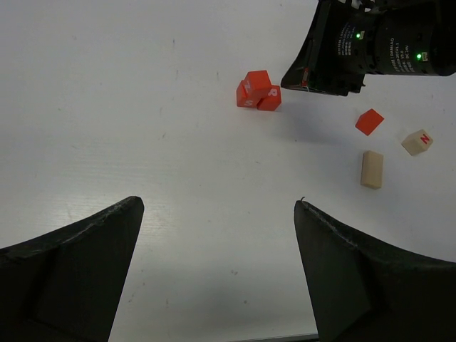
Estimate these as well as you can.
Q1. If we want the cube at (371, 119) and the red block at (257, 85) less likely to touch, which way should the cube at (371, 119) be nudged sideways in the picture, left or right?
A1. Right.

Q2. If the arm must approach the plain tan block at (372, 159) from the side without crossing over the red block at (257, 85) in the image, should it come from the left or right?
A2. Right.

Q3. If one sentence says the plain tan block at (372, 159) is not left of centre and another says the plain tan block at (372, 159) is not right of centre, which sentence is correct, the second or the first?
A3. The first.

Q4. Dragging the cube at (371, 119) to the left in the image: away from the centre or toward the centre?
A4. Toward the centre.

